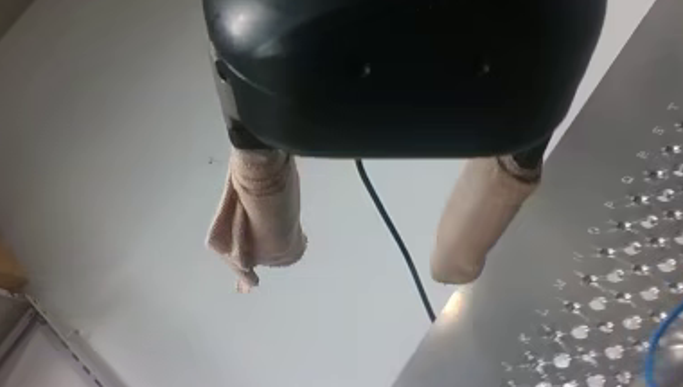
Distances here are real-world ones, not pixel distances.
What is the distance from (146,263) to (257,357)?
1.274 feet

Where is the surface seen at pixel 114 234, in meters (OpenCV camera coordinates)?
(-0.576, 0.105, 1.387)

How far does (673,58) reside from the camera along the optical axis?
0.37 meters

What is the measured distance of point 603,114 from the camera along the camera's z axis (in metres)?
0.37

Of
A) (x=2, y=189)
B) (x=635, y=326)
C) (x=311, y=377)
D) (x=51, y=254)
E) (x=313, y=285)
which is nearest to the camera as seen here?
(x=635, y=326)

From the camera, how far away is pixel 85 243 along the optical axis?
140.4 centimetres

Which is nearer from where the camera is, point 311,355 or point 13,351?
point 311,355

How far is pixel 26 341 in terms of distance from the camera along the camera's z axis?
52.60 inches

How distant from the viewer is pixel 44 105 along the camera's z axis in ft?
5.63

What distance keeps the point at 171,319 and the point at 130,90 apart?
733 mm

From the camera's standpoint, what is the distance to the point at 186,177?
1.40m

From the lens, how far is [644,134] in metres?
0.35

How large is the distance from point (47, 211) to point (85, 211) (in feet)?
0.43

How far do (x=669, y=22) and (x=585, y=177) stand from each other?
0.434ft

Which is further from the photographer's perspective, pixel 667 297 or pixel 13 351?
pixel 13 351

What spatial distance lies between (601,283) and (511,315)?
0.180 feet

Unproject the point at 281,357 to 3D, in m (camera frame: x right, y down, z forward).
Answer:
(-0.124, 0.338, 1.118)

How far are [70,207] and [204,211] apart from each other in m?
0.42

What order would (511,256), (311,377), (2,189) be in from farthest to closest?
(2,189) > (311,377) > (511,256)

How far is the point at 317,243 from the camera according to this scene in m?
1.20

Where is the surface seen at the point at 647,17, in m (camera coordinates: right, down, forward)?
(0.217, -0.124, 0.390)

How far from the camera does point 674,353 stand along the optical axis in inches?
11.53
